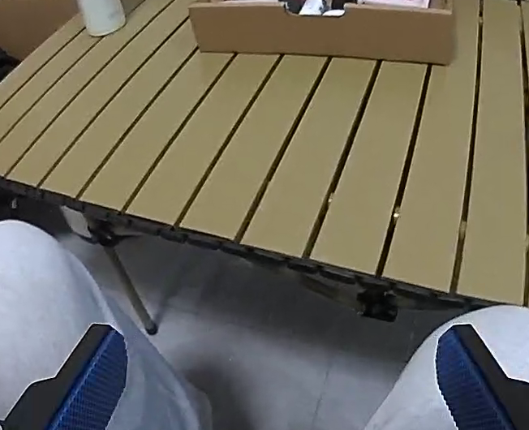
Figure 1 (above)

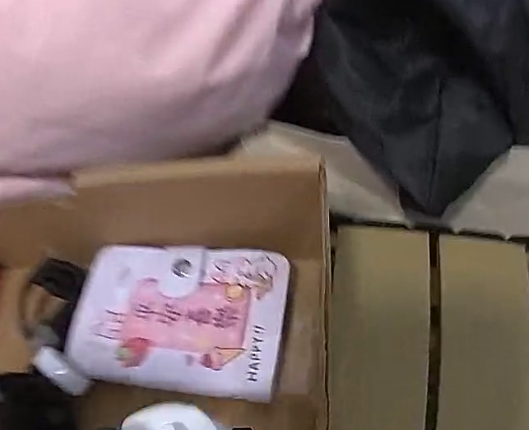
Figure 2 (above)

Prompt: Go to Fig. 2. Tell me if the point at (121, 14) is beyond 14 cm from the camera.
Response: yes

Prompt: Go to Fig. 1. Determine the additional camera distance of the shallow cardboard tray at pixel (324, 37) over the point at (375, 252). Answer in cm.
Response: about 15.9 cm

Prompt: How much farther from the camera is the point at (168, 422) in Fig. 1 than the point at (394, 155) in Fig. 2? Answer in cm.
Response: 18.8 cm

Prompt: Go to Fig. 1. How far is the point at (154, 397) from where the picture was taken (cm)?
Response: about 44.8 cm

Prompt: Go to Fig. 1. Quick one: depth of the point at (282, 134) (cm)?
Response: about 48.8 cm

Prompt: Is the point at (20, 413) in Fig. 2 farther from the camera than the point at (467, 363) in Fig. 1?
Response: yes

